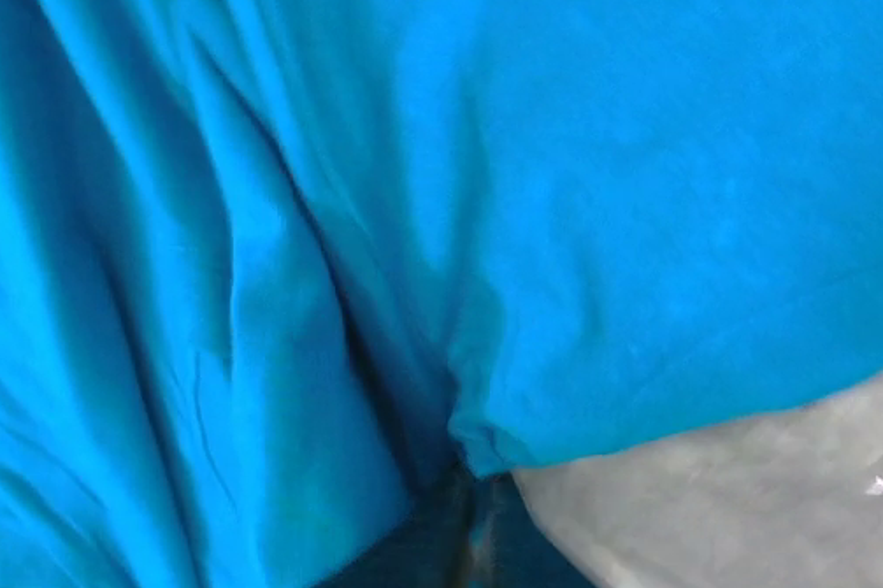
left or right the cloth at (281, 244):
Left
